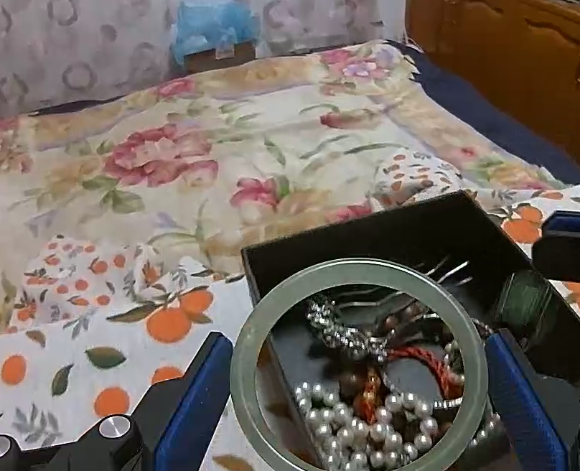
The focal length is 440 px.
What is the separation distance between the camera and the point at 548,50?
4.157 feet

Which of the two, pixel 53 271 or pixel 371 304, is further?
pixel 53 271

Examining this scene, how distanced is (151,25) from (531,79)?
1.585m

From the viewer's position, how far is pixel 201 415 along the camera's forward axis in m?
0.095

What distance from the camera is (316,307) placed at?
0.765 ft

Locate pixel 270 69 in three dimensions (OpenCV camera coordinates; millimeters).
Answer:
(-69, -492, 1254)

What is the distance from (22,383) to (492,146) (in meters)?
0.957

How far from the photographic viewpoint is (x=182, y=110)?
113.7 centimetres

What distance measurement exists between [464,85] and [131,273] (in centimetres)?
103.1

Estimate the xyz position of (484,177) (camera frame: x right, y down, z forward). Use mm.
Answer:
(382, -114, 806)

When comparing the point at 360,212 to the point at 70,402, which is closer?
the point at 70,402

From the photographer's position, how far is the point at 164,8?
1.698 meters

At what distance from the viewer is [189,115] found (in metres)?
1.112

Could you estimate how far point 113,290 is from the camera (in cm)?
62.9

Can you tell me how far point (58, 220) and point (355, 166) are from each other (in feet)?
2.014

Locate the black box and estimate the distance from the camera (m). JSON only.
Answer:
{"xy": [362, 246], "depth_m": 0.231}

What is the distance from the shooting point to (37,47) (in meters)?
1.570

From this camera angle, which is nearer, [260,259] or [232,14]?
[260,259]
